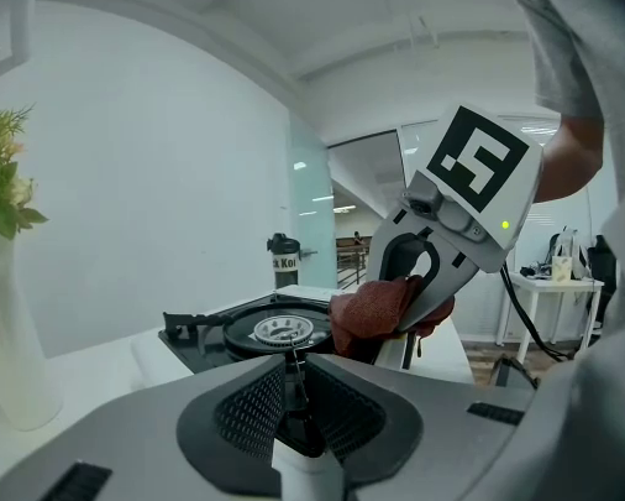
- If you stretched a string from the point at column 158, row 170 straight to the point at column 279, row 167, how long would it be? [cm] Reply in plain English.
- The distance separating the point at column 158, row 170 and the point at column 279, row 167 is roughly 99.1 centimeters.
- the depth at the point at column 452, row 344? [cm] Reply in plain English.
- From where the picture was taken, the point at column 452, row 344 is about 24.7 centimeters away.
- From the camera, how far is the point at column 427, row 229? [cm] Reply in plain English.
- The camera sees the point at column 427, row 229 at a depth of 15.6 centimeters.
- Determine whether the point at column 263, row 287 or the point at column 325, row 358 is closer to the camera. Reply in plain English.
- Depth-wise, of the point at column 263, row 287 and the point at column 325, row 358, the nearer is the point at column 325, row 358.
- Say the depth of the point at column 279, row 167. [cm] Reply in plain English.
- The point at column 279, row 167 sits 151.4 centimeters from the camera.
